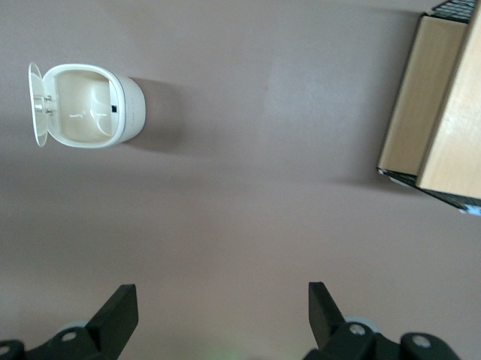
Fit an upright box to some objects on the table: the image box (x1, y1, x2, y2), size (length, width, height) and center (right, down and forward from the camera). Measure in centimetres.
white plastic trash bin: [29, 63, 146, 148]; [12.6, 12.2, 17.2]; [-24.2, -12.6, 50.1] cm

